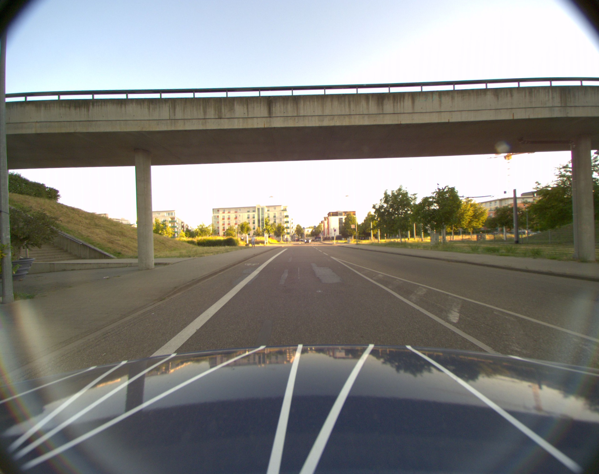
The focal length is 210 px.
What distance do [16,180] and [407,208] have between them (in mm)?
37332

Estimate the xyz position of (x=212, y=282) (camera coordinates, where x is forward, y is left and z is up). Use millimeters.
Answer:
(7840, 3295, -1622)

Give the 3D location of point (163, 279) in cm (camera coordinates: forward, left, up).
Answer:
(797, 521, -152)

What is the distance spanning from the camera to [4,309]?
479cm

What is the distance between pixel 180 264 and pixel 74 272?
520 cm

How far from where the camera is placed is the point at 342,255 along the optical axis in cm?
1743

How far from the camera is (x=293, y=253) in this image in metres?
20.4

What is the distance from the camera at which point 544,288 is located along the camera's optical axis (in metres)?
6.27

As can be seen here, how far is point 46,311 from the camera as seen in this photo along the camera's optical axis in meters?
4.83

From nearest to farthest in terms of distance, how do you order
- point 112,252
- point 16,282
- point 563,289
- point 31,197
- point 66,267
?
1. point 563,289
2. point 16,282
3. point 66,267
4. point 112,252
5. point 31,197

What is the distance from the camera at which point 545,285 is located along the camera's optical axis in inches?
261

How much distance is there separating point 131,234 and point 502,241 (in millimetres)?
45947

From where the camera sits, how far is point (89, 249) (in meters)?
14.4

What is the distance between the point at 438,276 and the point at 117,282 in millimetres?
12077

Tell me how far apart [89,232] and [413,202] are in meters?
34.8

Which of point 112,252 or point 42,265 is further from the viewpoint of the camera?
point 112,252

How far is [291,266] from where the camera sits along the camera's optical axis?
11576mm

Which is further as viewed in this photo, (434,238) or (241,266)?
(434,238)

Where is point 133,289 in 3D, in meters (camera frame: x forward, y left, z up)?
(6.49, 5.14, -1.55)

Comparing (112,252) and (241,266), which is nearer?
(241,266)

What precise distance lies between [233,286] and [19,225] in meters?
8.57

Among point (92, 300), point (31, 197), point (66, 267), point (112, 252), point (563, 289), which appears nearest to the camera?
point (92, 300)

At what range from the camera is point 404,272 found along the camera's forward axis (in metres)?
9.41
